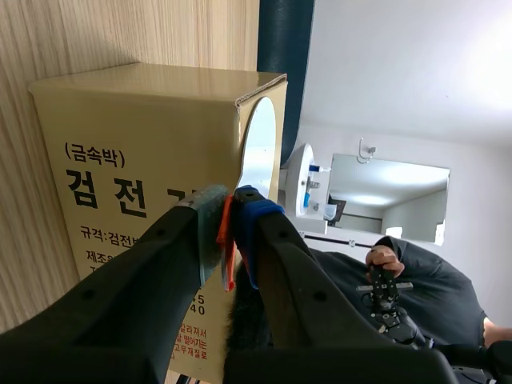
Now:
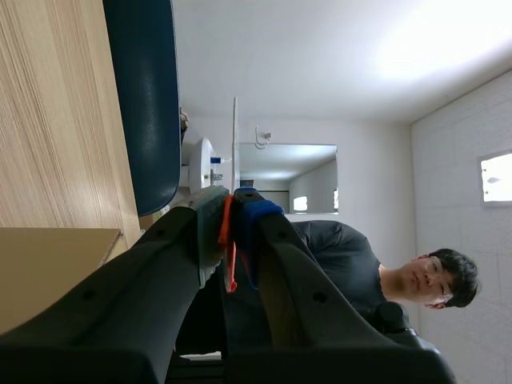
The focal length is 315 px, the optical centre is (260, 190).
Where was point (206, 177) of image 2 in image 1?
[303, 183]
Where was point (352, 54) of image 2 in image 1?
[489, 65]
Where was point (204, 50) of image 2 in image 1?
[323, 55]
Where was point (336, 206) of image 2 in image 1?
[438, 243]
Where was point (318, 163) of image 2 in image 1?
[424, 191]
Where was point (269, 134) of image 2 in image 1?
[373, 149]
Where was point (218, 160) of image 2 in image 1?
[317, 168]
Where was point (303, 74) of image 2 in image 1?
[424, 86]
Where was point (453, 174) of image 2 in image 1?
out of view
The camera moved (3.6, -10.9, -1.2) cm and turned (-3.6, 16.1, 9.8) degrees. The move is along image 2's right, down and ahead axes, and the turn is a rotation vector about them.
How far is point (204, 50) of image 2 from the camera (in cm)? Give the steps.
Same point in image 1: (323, 55)
Lens distortion: small
Corrected for the turn = (323, 55) rotated by (3.6, -16.1, -9.8) degrees = (208, 30)
Shift in y = 30 - 50 = -20 px
Pixels from centre = 30 - 190 = -160 px
Depth = (focal length * move down - pixels from centre * move ahead) / shift = (315 * (-10.9) - (-160) * (-1.2)) / (-20) = (-3433.5 - 192) / (-20) = -3625.5 / (-20) = 181.3 cm
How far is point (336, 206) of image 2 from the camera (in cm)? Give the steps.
Same point in image 1: (438, 243)
Lens distortion: small
Corrected for the turn = (438, 243) rotated by (3.6, -16.1, -9.8) degrees = (338, 198)
Shift in y = 198 - 206 = -8 px, too small to triangulate
Estimated depth ≈ 276.7 cm
